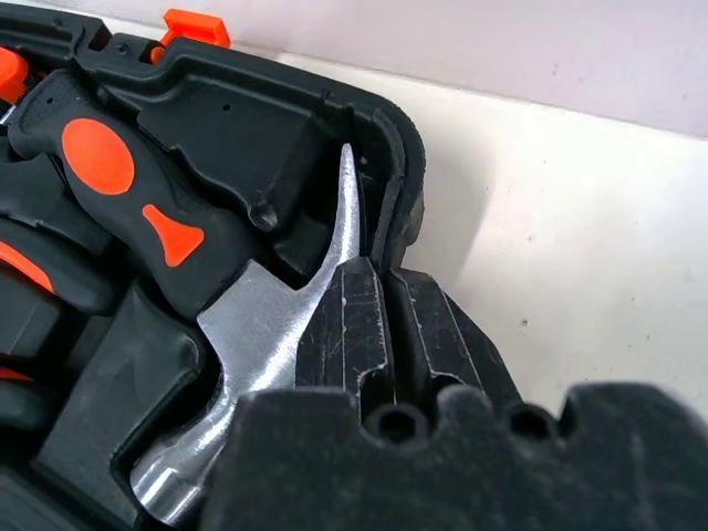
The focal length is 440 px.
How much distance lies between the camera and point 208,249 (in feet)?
0.392

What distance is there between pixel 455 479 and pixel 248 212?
9.6 centimetres

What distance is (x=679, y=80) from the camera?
0.450ft

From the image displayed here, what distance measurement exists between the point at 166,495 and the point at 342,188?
93 mm

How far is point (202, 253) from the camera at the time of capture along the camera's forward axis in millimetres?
119

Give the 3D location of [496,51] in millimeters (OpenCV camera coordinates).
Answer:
(54, -77, 157)

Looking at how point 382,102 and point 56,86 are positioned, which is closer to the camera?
point 382,102

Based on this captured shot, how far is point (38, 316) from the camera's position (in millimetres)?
134

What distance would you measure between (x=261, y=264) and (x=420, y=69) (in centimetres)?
9.6

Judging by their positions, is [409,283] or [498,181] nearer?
[409,283]

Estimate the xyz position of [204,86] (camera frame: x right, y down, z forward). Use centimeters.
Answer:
(-4.8, -6.1, 14.8)

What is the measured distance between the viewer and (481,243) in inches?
5.02

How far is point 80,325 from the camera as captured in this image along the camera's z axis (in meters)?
0.139

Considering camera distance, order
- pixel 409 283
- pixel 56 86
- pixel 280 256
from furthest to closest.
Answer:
pixel 56 86 > pixel 280 256 > pixel 409 283

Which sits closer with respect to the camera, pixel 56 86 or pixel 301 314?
pixel 301 314

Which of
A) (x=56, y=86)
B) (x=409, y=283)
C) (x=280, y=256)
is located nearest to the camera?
(x=409, y=283)

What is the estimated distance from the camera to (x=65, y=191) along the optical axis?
14.6 centimetres

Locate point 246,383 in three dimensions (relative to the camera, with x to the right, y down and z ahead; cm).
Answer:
(-2.5, 3.0, 11.0)

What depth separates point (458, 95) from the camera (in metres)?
0.151

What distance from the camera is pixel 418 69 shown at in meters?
0.161

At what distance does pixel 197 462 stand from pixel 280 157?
3.48 inches

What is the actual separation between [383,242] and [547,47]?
0.327ft

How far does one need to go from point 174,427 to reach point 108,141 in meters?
0.093
